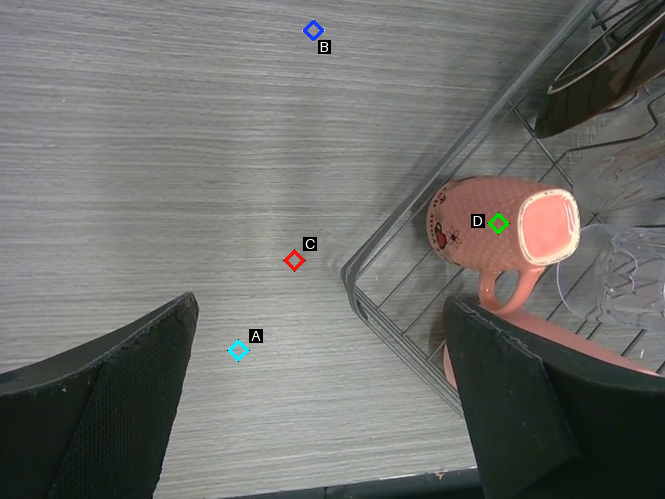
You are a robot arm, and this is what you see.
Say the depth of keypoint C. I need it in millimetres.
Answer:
315 mm.
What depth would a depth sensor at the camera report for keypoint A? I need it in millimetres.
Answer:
311 mm.
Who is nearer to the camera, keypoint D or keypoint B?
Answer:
Keypoint D.
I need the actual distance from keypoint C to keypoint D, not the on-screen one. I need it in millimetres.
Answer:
150 mm.
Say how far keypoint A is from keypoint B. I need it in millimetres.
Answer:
248 mm.
